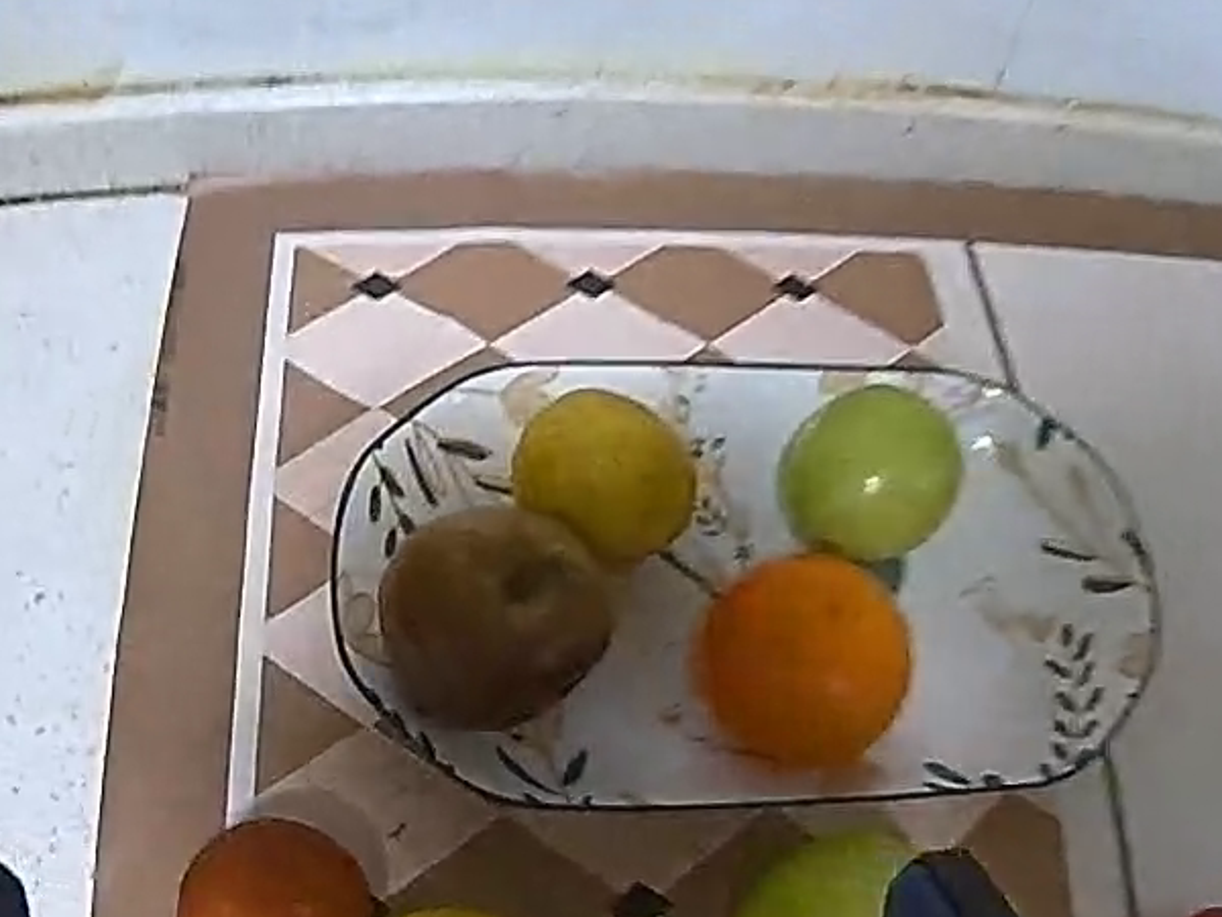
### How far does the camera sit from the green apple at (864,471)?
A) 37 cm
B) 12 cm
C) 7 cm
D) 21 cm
A

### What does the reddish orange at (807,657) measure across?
6 cm

